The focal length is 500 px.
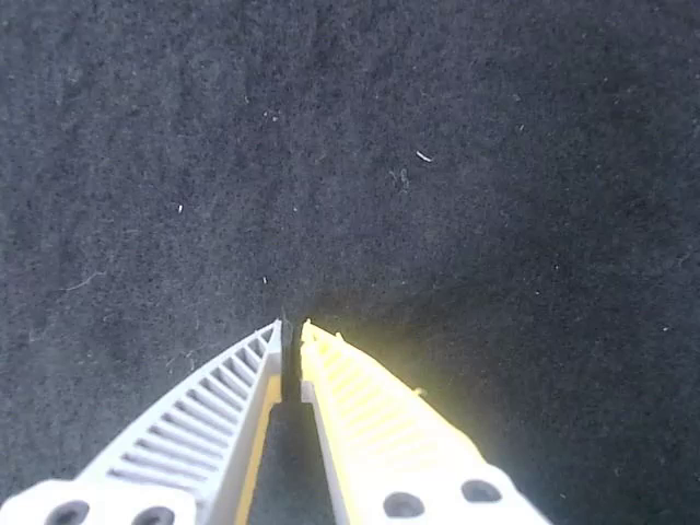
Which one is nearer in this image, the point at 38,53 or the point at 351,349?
the point at 351,349

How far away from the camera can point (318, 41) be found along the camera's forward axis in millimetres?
138

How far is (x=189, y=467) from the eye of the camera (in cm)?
7.7

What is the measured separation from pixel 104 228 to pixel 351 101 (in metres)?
0.076

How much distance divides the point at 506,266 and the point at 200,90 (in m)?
0.096

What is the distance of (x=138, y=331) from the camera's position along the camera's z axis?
5.29 inches

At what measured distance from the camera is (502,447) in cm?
12.9

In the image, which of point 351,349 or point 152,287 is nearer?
point 351,349

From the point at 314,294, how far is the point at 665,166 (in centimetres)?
9.9

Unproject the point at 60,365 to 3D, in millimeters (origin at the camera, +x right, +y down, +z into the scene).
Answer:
(-74, 30, 134)

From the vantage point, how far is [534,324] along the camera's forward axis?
13.1 cm

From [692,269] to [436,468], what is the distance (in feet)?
0.325

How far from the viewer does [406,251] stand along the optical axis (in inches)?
5.24

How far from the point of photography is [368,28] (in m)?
0.138

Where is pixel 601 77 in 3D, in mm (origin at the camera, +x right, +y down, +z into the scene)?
(71, -48, 134)

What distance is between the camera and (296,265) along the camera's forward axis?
13.4 cm

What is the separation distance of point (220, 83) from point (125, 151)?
32 millimetres

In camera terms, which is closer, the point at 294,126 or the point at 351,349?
the point at 351,349

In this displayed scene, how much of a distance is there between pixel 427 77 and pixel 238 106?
0.171 feet

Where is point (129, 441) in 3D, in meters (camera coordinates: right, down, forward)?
(-0.034, 0.030, 0.081)

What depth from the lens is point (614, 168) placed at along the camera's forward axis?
5.21 inches
